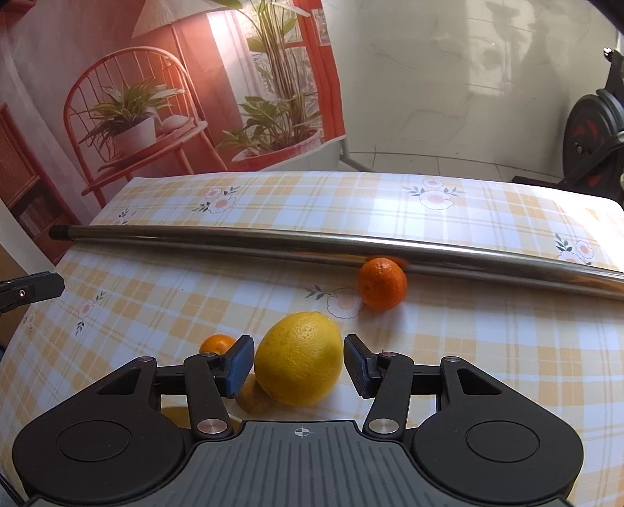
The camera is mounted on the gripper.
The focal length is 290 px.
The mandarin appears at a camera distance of 20 centimeters.
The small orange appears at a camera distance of 19 centimeters.
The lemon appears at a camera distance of 16 centimeters.
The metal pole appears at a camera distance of 25 centimeters.
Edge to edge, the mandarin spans 4 centimeters.
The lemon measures 5 centimeters across.
